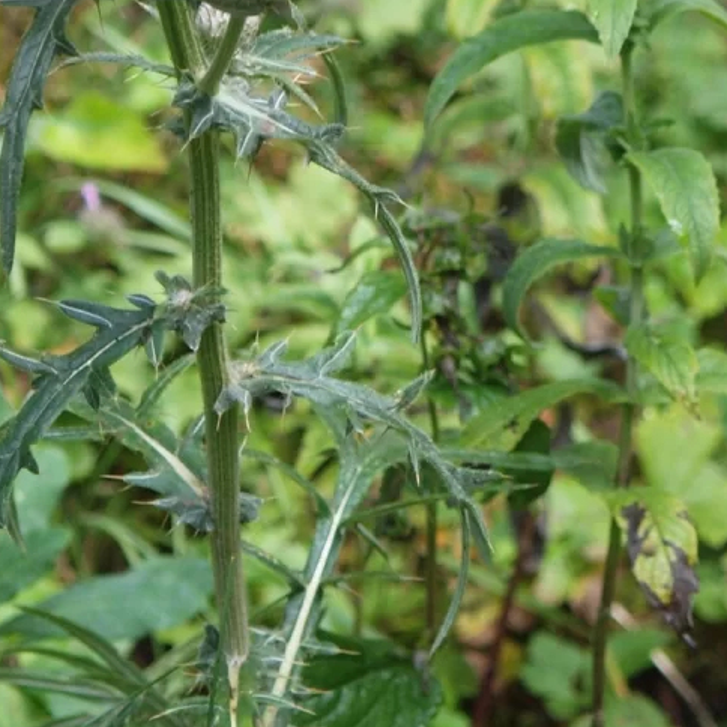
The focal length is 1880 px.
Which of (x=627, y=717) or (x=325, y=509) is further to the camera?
(x=627, y=717)

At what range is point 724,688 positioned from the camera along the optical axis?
3.48 metres

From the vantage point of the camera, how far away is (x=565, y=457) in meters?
2.44

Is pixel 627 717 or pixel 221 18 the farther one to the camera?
pixel 627 717

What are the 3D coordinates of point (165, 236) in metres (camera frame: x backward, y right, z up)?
(-3.94, -0.42, 0.27)

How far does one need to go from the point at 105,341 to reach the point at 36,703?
120 centimetres

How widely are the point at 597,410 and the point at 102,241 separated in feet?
3.50

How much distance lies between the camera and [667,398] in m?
2.44

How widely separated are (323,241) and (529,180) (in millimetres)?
863

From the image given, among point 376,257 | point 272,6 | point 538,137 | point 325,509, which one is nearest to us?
point 272,6

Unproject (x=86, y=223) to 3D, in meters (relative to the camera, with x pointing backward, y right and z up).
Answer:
(-3.83, -0.57, 0.29)

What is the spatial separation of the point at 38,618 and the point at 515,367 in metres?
0.75

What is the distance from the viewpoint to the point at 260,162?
412 cm

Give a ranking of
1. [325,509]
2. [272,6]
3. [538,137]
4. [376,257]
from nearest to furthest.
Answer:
[272,6] < [325,509] < [376,257] < [538,137]

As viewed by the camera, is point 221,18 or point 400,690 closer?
point 221,18

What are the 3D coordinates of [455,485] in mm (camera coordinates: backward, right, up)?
(-1921, 93, -124)

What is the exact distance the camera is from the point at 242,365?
1949mm

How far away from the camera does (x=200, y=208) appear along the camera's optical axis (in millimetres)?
1865

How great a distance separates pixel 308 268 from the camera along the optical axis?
3.09m

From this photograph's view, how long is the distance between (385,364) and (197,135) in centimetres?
141

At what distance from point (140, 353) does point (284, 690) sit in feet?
4.08

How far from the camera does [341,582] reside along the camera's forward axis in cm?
215

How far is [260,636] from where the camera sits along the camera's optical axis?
2.06m
